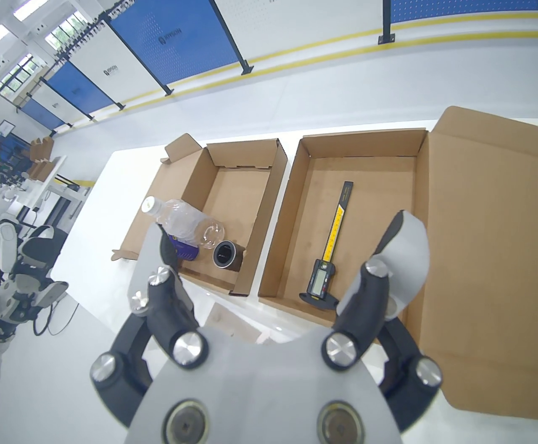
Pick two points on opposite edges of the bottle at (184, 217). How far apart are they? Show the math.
Physical size ≈ 6.4 cm
Edge pixels: (174, 236), (192, 206)
Size in the image = √((192 - 174)² + (236 - 206)²) = 35 px
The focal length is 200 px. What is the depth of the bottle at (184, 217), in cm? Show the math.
Depth = focal length · physical size / size in the image = 200 · 6.4 / 35 = 36.6 cm
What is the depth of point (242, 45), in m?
2.11
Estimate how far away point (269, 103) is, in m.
1.94
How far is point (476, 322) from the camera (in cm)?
21.0
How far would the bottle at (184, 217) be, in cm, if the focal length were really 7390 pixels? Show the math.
Depth = focal length · physical size / size in the image = 7390 · 6.4 / 35 = 1351.3 cm
